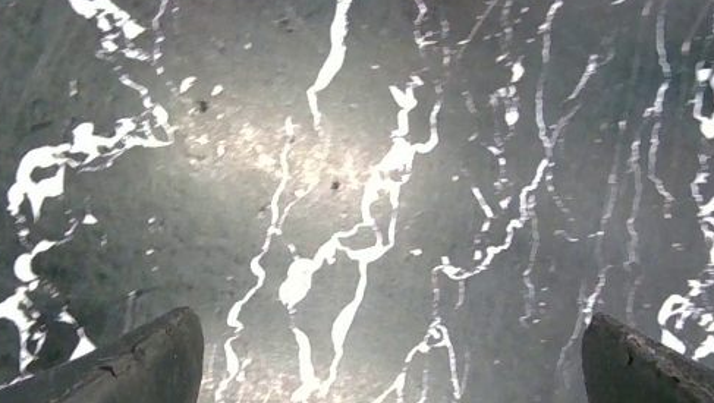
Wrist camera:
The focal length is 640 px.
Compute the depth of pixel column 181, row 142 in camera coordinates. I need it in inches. The camera is 10.2 inches from pixel column 181, row 142.
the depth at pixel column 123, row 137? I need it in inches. I'd estimate 10.0 inches.
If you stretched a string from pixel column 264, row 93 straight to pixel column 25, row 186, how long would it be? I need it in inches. Roughly 3.8 inches in a straight line.
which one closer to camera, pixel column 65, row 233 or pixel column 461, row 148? pixel column 65, row 233
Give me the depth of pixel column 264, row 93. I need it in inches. 10.7 inches.
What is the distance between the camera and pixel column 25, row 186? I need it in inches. Estimated at 9.5 inches.
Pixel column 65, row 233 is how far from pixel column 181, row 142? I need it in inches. It's about 2.2 inches.
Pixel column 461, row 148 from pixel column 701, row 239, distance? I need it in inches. Just about 6.4 inches.
